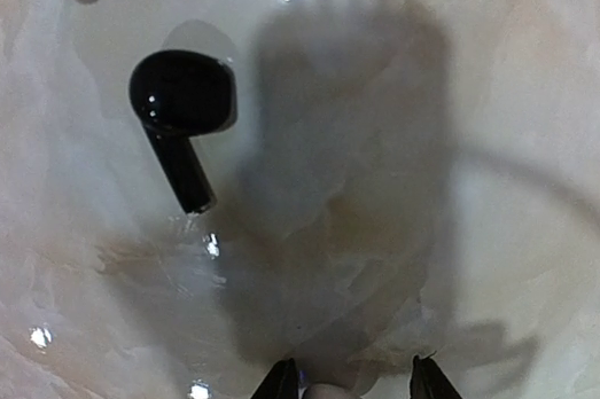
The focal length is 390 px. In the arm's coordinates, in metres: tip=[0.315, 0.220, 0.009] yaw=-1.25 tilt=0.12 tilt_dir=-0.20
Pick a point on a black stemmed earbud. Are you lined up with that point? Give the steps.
Black stemmed earbud: at (180, 91)
Going straight down, the gripper lands at: (353, 372)
Error right in the image ~ -0.028 m
Error up in the image ~ 0.075 m
Image right, in the arm's axes = (cos(yaw), sin(yaw)) = (cos(-1.25), sin(-1.25)) = (0.315, -0.949)
Image up, in the arm's axes = (-sin(yaw), cos(yaw)) = (0.949, 0.315)
Move = error right * image right + error up * image up = -0.028 * (0.315, -0.949) + 0.075 * (0.949, 0.315) = (0.062, 0.050) m
Target = tip + move = (0.315, 0.220) + (0.062, 0.050) = (0.377, 0.270) m
Length of the move = sqrt(0.062**2 + 0.050**2) = 0.080 m
Lined up (within 0.02 m)? 0.080 >= 0.02, so no
